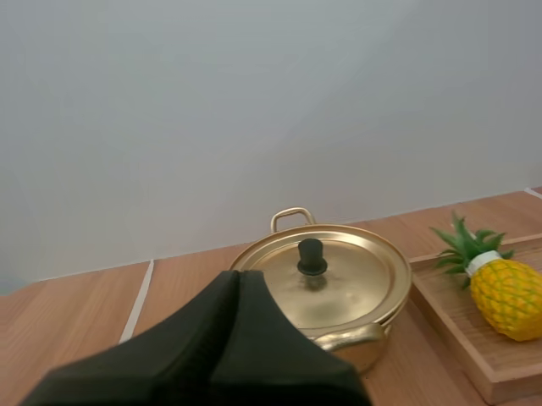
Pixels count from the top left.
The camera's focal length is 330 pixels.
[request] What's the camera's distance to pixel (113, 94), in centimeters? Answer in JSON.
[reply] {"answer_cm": 41.2}
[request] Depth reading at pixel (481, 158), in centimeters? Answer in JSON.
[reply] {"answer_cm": 51.1}
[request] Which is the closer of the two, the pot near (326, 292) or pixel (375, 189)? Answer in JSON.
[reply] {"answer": "pot near (326, 292)"}
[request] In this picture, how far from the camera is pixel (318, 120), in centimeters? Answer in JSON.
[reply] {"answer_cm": 45.6}
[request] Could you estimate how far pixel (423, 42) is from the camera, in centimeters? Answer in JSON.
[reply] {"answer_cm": 43.1}
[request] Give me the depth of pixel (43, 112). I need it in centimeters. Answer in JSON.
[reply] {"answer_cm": 41.2}
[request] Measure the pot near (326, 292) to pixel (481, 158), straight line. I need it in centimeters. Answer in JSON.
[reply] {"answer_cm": 39.3}
